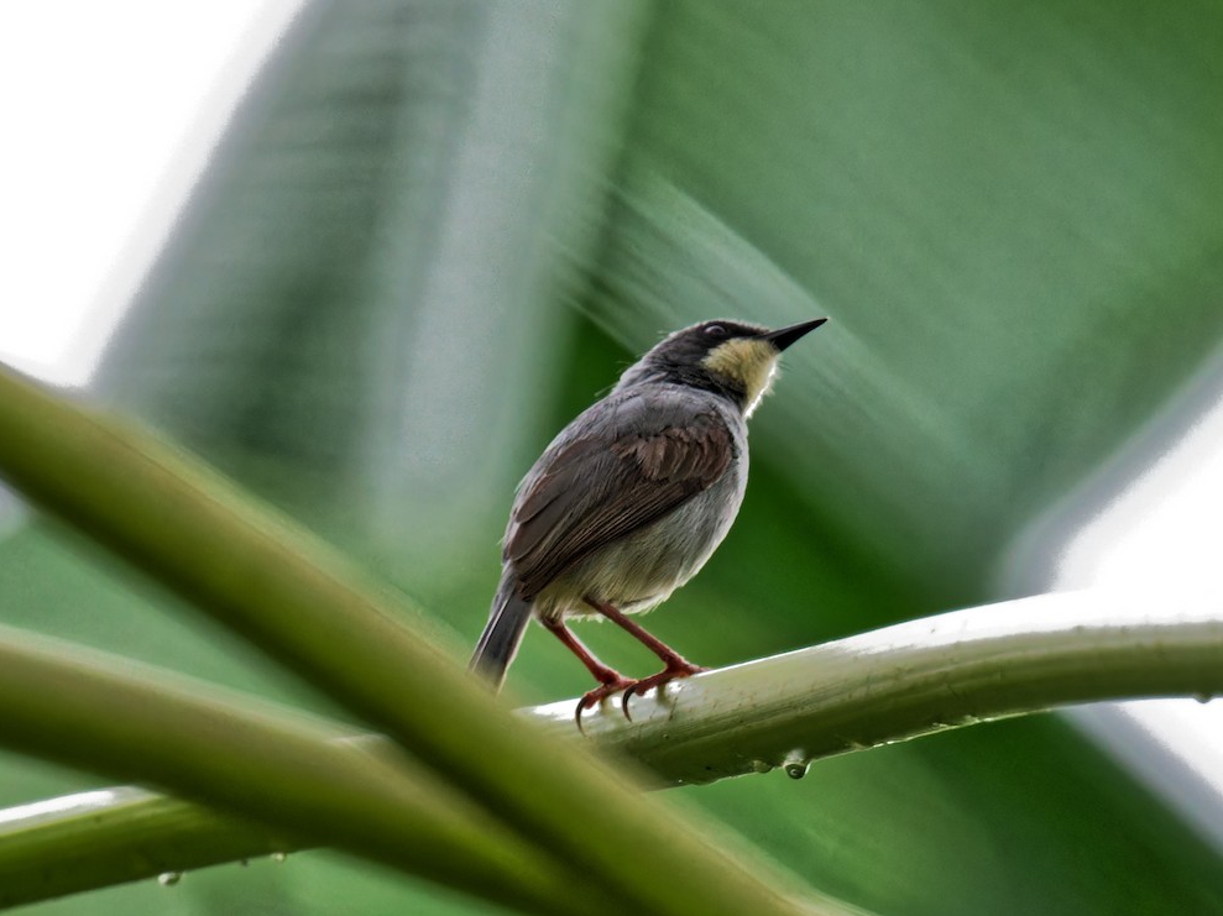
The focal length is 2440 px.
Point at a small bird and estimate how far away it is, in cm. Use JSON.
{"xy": [634, 500], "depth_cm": 45.0}
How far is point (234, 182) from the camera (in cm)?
34.4
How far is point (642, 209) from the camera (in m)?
0.317
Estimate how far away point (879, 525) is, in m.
0.314
